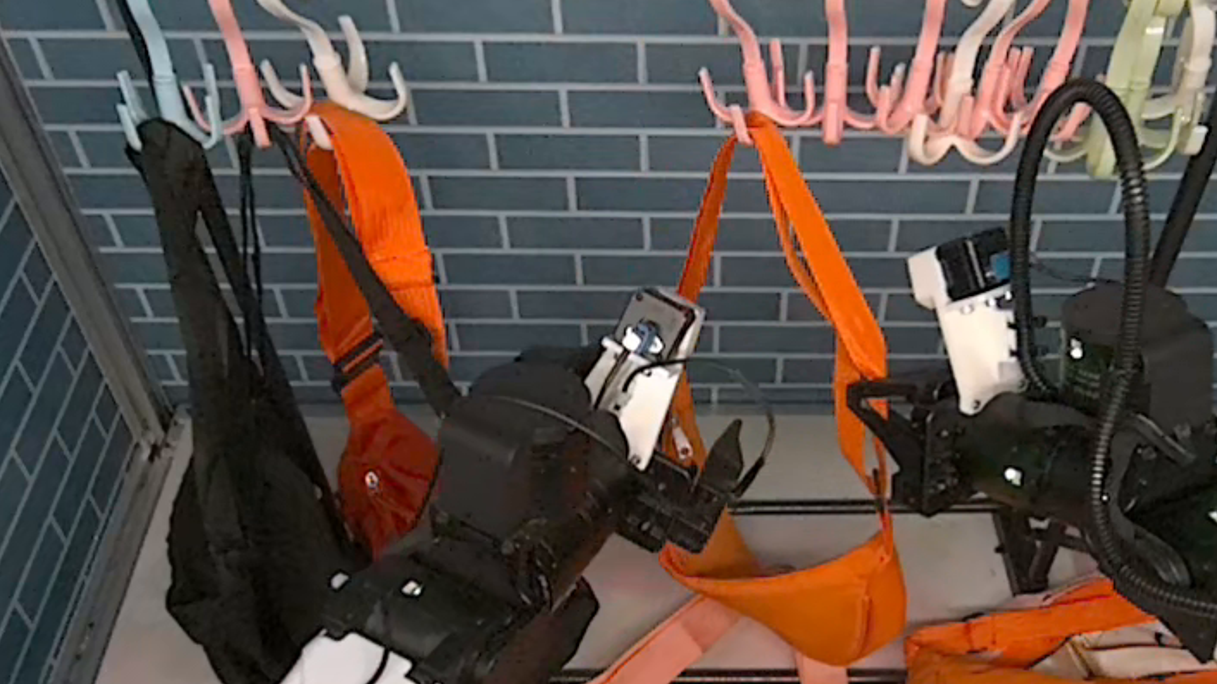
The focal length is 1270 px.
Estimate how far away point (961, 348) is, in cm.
67.4
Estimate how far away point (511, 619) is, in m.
0.582
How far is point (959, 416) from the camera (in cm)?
68.0
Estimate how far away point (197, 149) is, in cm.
70.8
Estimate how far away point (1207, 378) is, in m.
0.582
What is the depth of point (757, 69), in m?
0.708
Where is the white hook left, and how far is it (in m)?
(330, 80), 0.726 m
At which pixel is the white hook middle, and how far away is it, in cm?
(943, 149), 73.4 cm
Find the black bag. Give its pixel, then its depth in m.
(259, 538), 0.834 m
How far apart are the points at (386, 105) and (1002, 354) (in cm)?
38.6
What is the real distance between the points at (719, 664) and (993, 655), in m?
0.221
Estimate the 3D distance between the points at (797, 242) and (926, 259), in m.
0.086
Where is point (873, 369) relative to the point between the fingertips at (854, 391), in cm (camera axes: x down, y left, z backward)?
-1.1, -0.9, 2.1
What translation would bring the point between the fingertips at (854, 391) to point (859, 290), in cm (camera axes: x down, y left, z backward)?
-5.6, 0.0, 2.9
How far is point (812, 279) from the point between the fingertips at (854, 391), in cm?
7.8
